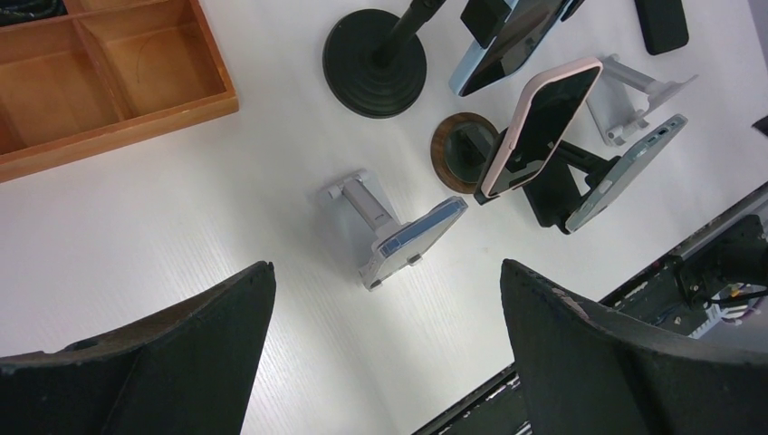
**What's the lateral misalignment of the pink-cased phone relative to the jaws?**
12.6 cm right

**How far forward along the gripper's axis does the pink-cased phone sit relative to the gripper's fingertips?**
Approximately 18.4 cm

